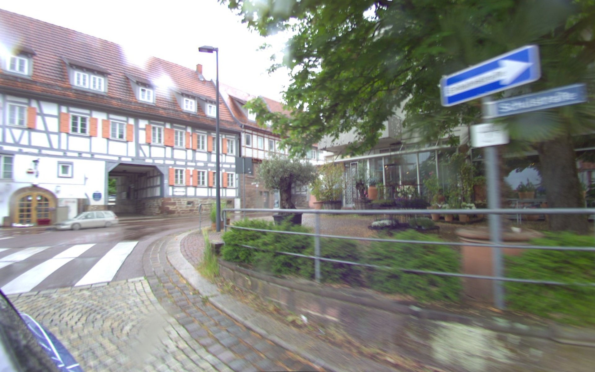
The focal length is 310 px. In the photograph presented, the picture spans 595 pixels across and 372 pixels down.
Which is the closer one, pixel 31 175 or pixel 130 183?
pixel 31 175

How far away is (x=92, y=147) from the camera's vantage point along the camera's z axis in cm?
1872

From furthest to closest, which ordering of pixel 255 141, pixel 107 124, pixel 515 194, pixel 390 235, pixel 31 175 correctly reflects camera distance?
pixel 255 141, pixel 107 124, pixel 31 175, pixel 515 194, pixel 390 235

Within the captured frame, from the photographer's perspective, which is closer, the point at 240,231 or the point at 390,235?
the point at 390,235

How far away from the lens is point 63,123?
1769 cm

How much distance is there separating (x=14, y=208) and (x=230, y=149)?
14.4 m

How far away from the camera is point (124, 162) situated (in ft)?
65.9

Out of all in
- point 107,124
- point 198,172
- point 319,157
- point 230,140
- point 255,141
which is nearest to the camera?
point 107,124

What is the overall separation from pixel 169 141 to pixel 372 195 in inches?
603

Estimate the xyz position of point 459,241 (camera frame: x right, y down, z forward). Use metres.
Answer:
(3.51, 1.17, 6.52)

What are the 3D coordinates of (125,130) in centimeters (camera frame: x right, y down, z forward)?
(-1099, -348, 2030)

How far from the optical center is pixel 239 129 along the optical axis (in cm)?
2671

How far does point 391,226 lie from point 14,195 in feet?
62.0

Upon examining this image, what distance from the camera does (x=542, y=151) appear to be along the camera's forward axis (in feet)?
37.0

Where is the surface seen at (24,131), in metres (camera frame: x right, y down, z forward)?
(-14.35, -2.76, 16.52)

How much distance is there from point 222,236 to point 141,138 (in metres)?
14.8

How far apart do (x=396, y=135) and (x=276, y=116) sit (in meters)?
10.3

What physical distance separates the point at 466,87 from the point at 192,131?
75.3 ft

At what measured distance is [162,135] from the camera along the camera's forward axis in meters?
22.1

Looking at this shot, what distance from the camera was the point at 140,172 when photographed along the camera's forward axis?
23768mm

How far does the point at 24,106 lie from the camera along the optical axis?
1661 centimetres

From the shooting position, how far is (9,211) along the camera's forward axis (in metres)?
15.9

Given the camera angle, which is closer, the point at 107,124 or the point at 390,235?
the point at 390,235
